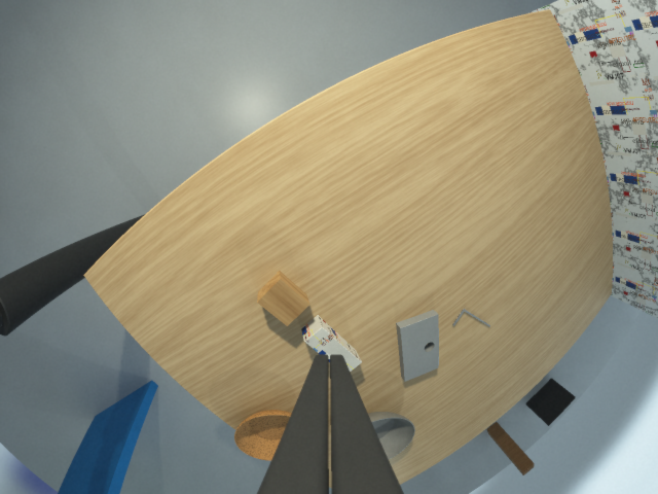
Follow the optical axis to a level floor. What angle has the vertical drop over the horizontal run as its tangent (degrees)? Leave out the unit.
71
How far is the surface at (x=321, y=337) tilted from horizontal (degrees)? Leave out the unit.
1
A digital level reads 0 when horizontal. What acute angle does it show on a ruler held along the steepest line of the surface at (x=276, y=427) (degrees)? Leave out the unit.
0
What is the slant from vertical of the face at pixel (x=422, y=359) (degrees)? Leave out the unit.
90
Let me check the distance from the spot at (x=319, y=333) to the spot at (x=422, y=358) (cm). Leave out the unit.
18
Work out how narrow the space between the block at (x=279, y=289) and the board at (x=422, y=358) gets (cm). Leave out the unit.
13
